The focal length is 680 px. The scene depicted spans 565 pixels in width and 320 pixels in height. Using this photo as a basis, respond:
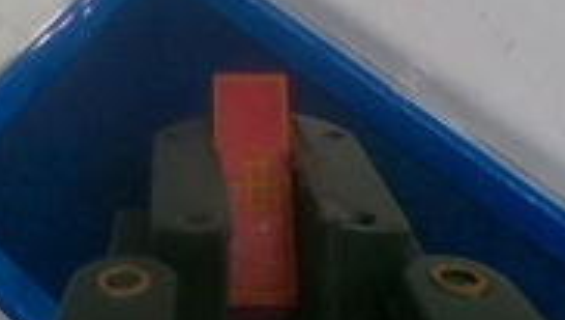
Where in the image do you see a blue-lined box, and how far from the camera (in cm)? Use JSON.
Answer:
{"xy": [45, 163], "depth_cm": 12.9}

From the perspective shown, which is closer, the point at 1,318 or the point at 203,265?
the point at 203,265

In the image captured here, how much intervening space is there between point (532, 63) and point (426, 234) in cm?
5.5

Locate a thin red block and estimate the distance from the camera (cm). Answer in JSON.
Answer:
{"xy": [253, 184], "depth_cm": 9.5}

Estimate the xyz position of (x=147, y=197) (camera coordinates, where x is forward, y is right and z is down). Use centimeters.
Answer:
(12.9, -2.6, 0.7)

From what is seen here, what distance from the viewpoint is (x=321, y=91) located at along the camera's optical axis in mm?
142

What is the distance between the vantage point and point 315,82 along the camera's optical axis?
14.2cm

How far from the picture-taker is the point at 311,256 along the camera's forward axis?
84 mm

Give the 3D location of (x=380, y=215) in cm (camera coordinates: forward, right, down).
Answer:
(8.1, 1.1, 0.6)

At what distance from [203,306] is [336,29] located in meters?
0.10

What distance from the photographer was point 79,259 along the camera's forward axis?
0.12 m

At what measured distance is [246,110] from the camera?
0.335 feet

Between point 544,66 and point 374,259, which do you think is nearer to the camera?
point 374,259

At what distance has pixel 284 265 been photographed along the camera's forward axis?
0.09 m

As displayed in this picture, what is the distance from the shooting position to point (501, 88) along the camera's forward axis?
161mm

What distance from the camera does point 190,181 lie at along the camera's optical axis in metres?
0.09

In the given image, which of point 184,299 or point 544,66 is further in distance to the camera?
point 544,66

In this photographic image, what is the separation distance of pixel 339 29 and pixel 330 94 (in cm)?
2.7
